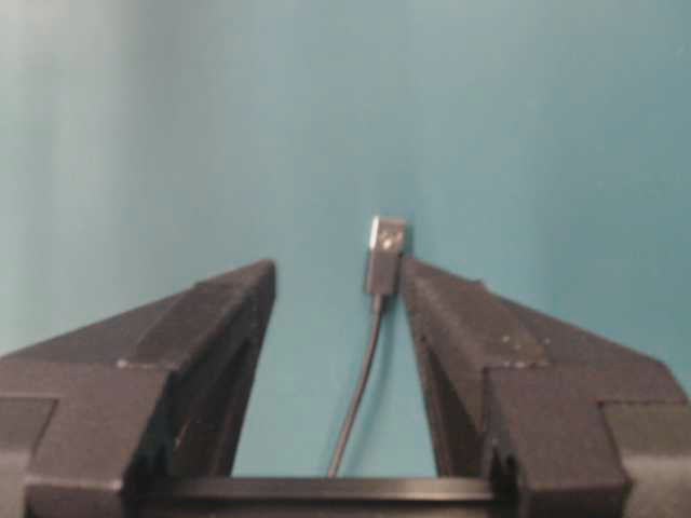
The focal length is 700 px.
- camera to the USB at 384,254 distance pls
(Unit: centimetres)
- around 26.7 cm
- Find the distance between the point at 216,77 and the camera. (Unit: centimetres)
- around 28.3 cm
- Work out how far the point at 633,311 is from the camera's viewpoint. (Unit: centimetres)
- around 27.0 cm
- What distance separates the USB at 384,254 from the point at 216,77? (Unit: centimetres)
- around 10.0 cm
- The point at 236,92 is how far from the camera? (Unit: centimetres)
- around 28.3 cm
